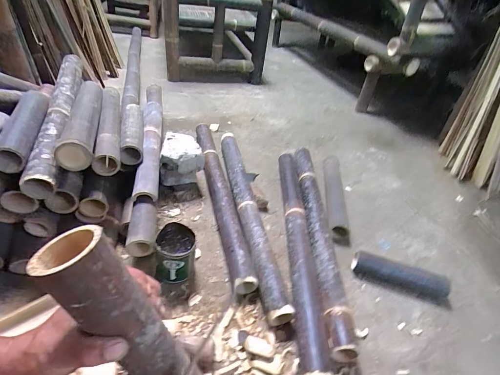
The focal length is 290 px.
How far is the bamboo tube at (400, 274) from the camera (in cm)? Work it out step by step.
Edge pixels: (351, 260), (450, 291)
True size ≈ 28.5 cm
Size in pixels = √((450 − 351)² + (291 − 260)²) = 104 px
Depth = focal length × true size / size in pixels = 290 × 28.5 / 104 = 79.5 cm
